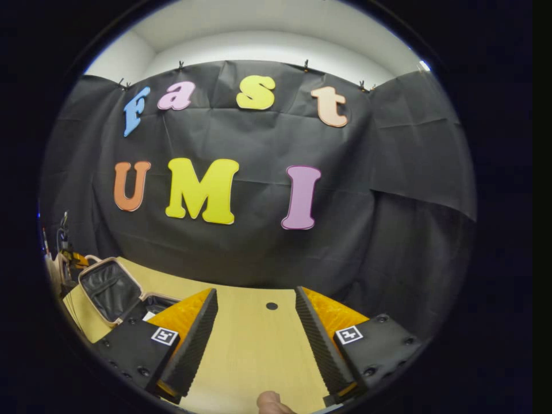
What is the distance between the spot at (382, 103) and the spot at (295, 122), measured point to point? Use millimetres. about 613 mm
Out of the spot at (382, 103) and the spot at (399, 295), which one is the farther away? the spot at (382, 103)
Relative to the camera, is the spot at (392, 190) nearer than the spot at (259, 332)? no
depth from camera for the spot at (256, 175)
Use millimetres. about 764 mm
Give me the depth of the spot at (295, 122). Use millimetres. about 786 mm
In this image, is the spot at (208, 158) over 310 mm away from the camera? yes
